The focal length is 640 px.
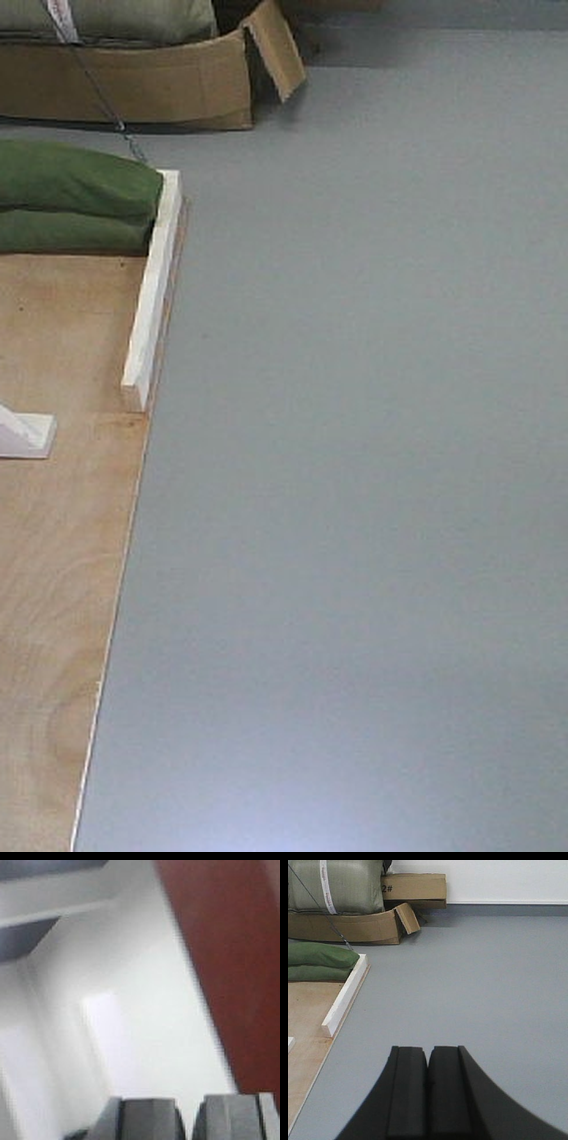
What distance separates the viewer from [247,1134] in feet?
0.319

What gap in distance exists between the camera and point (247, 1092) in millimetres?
353

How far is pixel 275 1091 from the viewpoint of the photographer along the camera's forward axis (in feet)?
1.106

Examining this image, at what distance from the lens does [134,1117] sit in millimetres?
100

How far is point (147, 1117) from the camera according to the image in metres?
0.100
